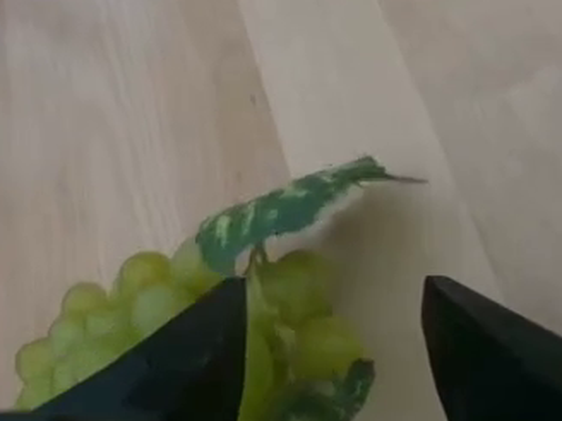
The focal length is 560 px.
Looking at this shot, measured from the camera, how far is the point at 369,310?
15.6cm

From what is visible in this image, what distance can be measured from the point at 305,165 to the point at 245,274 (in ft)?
0.204

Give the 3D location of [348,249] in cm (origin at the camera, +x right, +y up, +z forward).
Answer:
(2.0, -1.1, 16.3)

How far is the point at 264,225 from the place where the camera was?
5.07 inches

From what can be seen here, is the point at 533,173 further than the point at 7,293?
No

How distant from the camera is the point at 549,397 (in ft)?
0.211

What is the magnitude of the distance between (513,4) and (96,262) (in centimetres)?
17.3

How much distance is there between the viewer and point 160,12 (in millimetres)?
230

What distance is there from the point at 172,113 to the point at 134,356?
156 millimetres

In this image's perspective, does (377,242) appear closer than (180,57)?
Yes

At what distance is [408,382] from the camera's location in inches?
5.78

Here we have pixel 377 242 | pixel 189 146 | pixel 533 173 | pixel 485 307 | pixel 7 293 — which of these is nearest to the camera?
pixel 485 307

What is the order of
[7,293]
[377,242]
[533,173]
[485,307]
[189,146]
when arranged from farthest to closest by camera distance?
[7,293] > [189,146] > [377,242] > [533,173] > [485,307]

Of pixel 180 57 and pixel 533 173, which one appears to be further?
pixel 180 57

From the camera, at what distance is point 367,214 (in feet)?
0.531

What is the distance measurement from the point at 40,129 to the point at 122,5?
0.232ft

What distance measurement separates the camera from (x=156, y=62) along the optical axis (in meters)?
0.225

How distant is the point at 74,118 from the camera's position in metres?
0.249

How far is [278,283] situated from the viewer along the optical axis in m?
0.125

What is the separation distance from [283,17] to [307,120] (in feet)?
0.136

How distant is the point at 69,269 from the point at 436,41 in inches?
6.63

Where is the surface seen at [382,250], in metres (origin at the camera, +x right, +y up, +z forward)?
(0.029, -0.011, 0.157)

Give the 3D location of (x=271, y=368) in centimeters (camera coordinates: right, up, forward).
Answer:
(-0.2, -3.3, 11.6)
